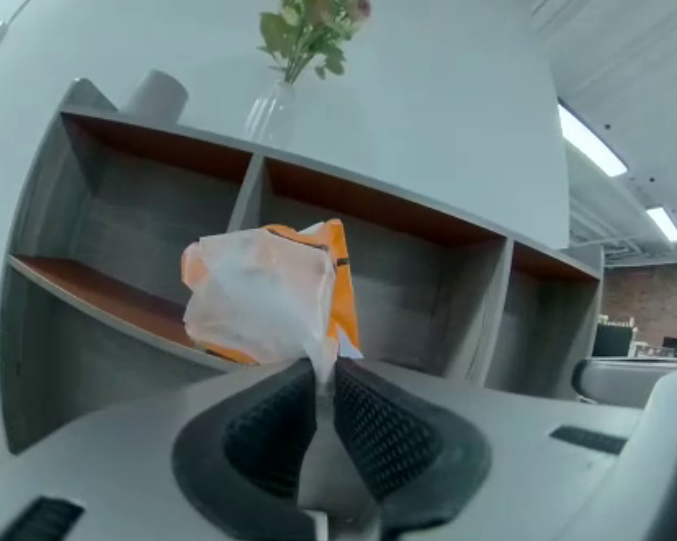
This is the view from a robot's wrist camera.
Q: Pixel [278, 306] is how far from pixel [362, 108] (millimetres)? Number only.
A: 399
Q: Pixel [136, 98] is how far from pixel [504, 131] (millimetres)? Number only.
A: 677
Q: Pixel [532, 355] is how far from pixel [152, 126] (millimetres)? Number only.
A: 714
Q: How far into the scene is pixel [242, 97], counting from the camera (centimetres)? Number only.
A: 33.8
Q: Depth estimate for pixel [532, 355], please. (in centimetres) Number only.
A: 42.3
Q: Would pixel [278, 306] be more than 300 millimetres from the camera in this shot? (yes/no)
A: No.
